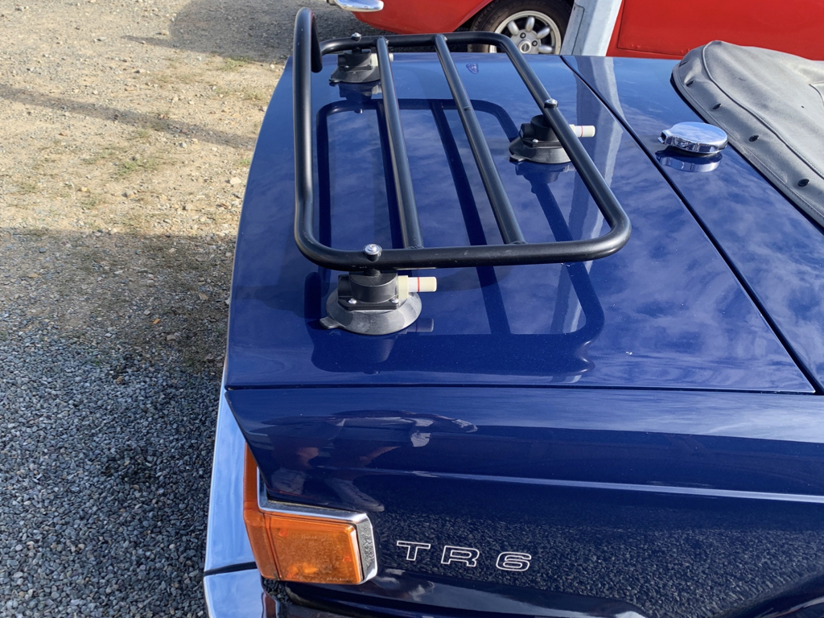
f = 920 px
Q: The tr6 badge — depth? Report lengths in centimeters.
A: 91.9
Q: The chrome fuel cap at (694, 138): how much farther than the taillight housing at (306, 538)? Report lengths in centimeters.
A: 26.8
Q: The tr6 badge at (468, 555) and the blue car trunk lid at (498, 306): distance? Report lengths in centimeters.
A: 25.2
